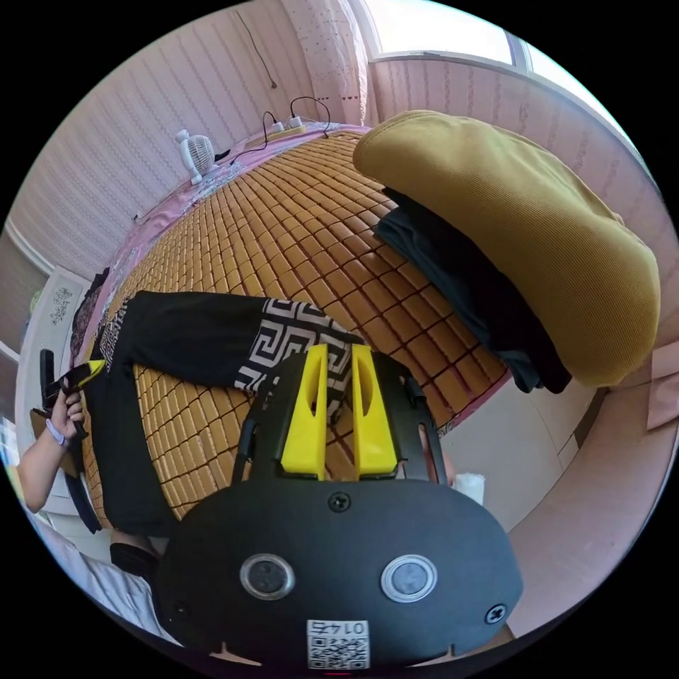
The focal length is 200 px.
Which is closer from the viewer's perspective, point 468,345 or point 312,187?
point 468,345

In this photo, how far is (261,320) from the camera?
196 millimetres

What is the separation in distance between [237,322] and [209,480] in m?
0.174

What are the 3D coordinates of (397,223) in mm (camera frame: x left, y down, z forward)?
(-56, -121, 169)

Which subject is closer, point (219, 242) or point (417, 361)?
point (417, 361)

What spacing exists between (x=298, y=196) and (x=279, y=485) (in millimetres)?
386

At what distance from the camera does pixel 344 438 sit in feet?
0.482

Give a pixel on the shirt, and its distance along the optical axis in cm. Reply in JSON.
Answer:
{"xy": [191, 333], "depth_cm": 21.5}

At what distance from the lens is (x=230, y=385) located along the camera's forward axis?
180mm

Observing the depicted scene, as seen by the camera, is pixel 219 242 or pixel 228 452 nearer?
pixel 228 452

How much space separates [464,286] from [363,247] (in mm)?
118

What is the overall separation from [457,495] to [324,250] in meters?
0.240

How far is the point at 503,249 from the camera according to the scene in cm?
8.2

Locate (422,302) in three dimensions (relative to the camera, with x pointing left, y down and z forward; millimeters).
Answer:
(-75, -41, 170)

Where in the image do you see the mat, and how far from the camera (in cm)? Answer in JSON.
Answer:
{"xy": [297, 226], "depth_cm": 24.4}

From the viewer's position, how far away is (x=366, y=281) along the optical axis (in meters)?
0.190

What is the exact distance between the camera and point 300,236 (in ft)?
0.769

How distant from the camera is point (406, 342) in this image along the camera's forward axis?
0.162m

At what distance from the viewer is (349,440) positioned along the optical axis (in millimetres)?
146

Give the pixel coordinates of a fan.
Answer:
[196, 152]
